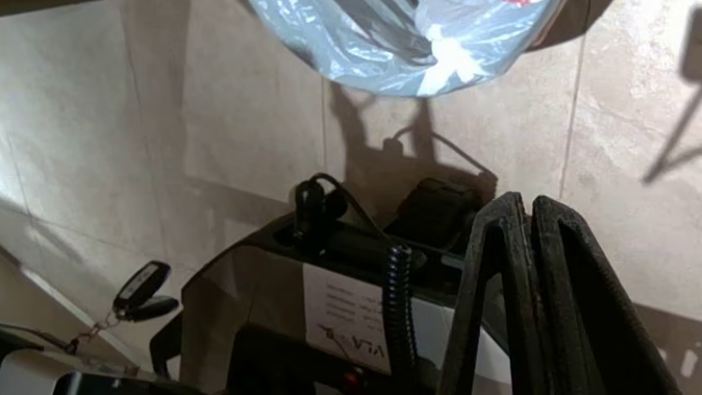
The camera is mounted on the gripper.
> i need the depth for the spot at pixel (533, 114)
697 millimetres, roughly.
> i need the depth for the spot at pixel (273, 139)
917 millimetres, roughly.
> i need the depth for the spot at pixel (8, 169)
1277 millimetres, roughly.
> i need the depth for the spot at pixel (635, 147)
648 millimetres, roughly.
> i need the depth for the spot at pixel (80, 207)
1210 millimetres, roughly.
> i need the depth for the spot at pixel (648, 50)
609 millimetres, roughly.
